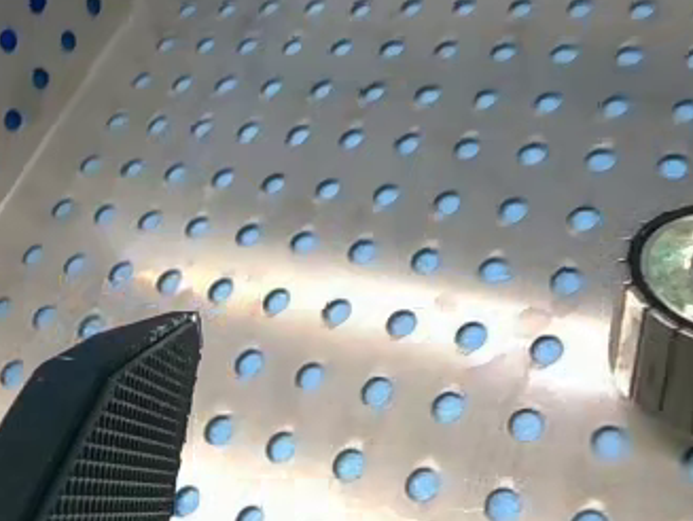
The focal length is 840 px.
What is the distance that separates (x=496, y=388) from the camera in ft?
0.581

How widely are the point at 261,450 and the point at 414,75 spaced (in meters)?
0.114

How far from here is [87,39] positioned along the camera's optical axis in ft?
0.912

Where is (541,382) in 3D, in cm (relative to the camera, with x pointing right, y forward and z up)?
(4.1, 17.5, -2.6)

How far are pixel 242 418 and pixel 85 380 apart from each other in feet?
0.387

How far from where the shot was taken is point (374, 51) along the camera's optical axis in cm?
24.9

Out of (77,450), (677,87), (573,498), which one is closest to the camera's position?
(77,450)

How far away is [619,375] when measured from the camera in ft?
0.523

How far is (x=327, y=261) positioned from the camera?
21.1 centimetres

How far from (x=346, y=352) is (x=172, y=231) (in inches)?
2.70

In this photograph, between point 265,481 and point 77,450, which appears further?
point 265,481

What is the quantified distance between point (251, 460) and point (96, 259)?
8.3cm

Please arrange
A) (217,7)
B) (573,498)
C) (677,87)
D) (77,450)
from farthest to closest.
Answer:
(217,7)
(677,87)
(573,498)
(77,450)

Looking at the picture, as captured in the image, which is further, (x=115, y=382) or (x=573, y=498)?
(x=573, y=498)

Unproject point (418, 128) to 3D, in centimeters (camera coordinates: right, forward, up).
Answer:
(1.9, 22.6, 3.6)

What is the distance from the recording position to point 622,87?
212 millimetres

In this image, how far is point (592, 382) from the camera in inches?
6.74

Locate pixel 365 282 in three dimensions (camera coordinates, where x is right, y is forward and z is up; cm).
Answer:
(0.5, 20.4, -0.5)

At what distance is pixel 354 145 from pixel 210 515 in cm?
10.6

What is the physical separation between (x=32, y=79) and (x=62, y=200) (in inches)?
1.64

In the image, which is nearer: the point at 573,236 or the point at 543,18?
the point at 573,236

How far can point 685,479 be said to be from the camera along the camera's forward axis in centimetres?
15.4

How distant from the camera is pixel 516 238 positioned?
0.197 m
